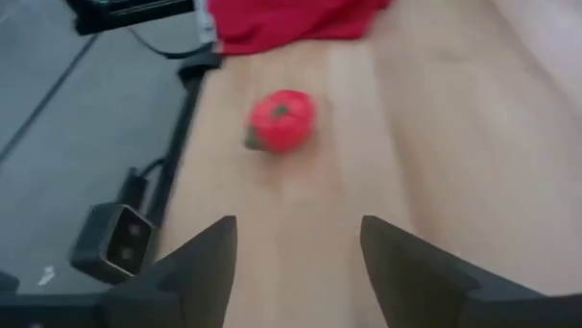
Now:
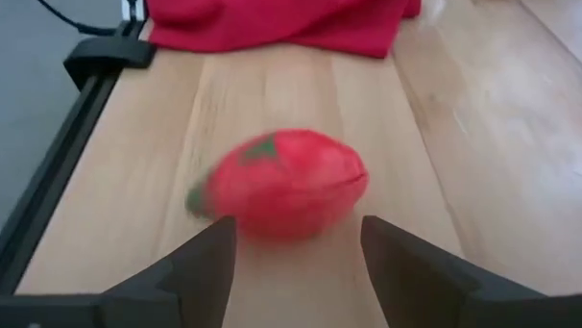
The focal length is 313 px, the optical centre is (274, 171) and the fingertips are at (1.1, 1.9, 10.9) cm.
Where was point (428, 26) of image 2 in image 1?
[398, 12]
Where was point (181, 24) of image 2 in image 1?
[237, 39]
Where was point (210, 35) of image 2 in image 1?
[255, 42]
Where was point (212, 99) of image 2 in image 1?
[260, 80]
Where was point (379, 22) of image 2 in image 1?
[357, 15]
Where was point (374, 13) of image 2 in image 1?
[354, 10]
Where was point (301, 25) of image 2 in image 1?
[307, 27]
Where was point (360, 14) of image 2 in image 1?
[346, 12]
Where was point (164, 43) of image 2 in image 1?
[230, 52]
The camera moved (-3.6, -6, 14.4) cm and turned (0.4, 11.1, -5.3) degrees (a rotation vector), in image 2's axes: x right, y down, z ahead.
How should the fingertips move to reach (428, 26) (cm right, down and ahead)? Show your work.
Same point in image 1: (398, 12)
Lens distortion: small
Without the rotation = (398, 12) rotated by (-0.4, -11.1, 5.3) degrees = (345, 33)
Disparity in x = 345 - 428 = -83 px
Pixels from centre = 345 - 274 = 71 px
Depth = (focal length · move right - pixels from centre · move ahead) / disparity = (313 · (-3.6) - 71 · 14.4) / (-83) = (-1126.8 - 1022.4) / (-83) = -2149.2 / (-83) = 25.9 cm
Right of the camera ≈ 13.0 cm
Down from the camera ≈ -12.2 cm
Offset = (right, down, depth) - fingertips = (13.0, -12.2, 25.9) - (1.1, 1.9, 10.9) = (11.9, -14.1, 15.0) cm
Is that point where the fingertips would close? no
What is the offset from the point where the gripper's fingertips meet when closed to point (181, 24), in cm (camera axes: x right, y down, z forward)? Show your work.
Same point in image 1: (237, 39)
Lens distortion: small
Without the rotation = (237, 39) rotated by (-0.4, -11.1, 5.3) degrees = (187, 31)
Disparity in y = 31 - 24 = 7 px, too small to triangulate
Depth ≈ 23.9 cm
Right of the camera ≈ -7.1 cm
Down from the camera ≈ -11.4 cm
Offset = (right, down, depth) - fingertips = (-7.1, -11.4, 23.9) - (1.1, 1.9, 10.9) = (-8.2, -13.3, 13.0) cm
Is that point where the fingertips would close? no
